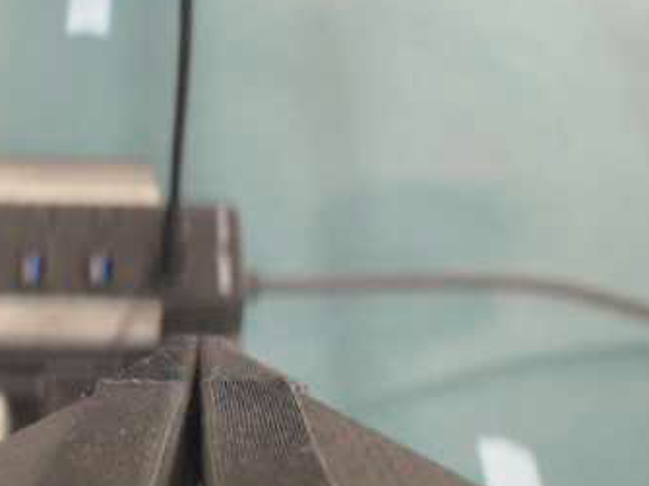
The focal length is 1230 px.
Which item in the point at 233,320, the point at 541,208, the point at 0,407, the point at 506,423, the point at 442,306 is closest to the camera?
the point at 0,407

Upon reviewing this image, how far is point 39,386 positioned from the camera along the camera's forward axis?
364mm

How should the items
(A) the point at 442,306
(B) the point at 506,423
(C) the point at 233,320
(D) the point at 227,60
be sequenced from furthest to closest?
(D) the point at 227,60
(A) the point at 442,306
(B) the point at 506,423
(C) the point at 233,320

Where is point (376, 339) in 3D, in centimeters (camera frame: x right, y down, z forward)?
(1.9, 3.6, 45.6)

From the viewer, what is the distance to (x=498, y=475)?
419mm

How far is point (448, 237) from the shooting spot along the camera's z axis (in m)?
0.50

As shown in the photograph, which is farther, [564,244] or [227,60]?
[227,60]

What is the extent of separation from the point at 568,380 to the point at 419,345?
0.06 m

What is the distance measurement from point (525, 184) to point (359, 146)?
0.237 feet

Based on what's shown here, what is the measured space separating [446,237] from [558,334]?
6.2cm

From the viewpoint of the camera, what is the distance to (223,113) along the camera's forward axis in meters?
0.54

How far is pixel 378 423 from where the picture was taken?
42.9cm

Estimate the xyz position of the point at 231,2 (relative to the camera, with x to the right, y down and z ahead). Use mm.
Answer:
(-45, -116, 601)

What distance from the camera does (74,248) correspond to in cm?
39.4

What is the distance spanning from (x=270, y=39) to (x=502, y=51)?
11.0 centimetres

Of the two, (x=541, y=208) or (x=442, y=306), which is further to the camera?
(x=541, y=208)

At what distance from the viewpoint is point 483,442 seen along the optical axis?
0.43 m

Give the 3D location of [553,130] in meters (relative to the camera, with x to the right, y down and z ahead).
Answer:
(0.101, -0.049, 0.557)

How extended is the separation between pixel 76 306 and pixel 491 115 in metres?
0.25

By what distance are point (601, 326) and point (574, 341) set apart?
1.4 cm

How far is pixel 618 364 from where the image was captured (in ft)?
1.51

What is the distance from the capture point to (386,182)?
1.705 ft

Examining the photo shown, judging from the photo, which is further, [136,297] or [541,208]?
[541,208]
